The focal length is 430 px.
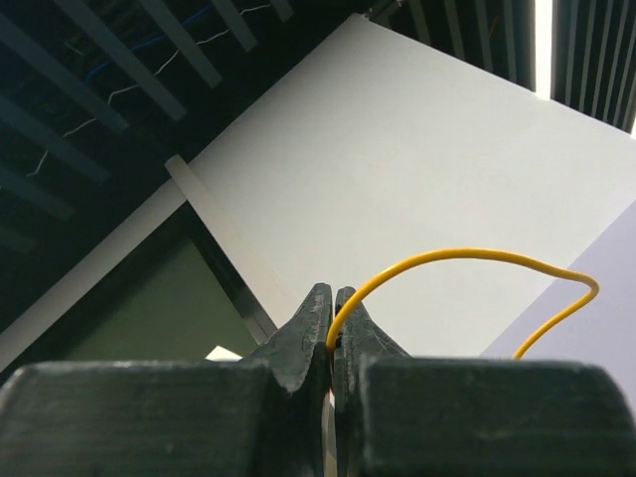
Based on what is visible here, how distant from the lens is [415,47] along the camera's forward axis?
106.3cm

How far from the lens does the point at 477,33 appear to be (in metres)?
1.353

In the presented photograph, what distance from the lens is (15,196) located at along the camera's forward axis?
1.020m

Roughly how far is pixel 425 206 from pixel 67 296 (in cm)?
92.1

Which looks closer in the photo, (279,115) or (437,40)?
(279,115)

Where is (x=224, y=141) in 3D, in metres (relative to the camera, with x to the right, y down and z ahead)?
(-0.248, -0.257, 1.154)

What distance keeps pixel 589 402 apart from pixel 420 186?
909mm

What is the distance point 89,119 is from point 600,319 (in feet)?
3.648

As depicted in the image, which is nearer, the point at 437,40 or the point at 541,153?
the point at 541,153

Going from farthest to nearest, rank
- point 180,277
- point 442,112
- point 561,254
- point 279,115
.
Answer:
1. point 279,115
2. point 180,277
3. point 442,112
4. point 561,254

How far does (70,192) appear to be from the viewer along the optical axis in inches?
42.12

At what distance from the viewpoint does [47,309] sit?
1.123m

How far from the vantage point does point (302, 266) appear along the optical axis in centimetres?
91.8

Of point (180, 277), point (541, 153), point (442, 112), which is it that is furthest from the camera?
point (180, 277)

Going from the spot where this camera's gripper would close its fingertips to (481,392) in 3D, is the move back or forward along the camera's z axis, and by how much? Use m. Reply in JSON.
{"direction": "back", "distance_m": 0.117}

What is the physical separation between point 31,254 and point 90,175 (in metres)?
0.259

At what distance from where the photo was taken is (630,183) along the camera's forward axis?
0.780 metres

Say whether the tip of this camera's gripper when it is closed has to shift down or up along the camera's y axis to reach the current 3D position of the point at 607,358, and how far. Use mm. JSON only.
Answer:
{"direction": "down", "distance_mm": 166}

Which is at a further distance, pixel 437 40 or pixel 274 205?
pixel 437 40

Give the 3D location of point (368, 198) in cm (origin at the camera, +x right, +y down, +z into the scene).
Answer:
(11.1, -8.8, 93.7)

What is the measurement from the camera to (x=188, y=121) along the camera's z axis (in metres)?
1.116

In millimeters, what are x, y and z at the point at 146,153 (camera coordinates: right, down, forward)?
(-434, -216, 1109)

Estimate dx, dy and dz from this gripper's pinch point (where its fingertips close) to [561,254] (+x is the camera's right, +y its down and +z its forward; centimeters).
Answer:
(44.7, 1.2, 62.1)

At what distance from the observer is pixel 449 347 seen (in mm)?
769

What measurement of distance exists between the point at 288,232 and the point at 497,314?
466 millimetres

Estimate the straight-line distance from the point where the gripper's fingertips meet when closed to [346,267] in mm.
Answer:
740

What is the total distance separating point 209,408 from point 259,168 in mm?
1062
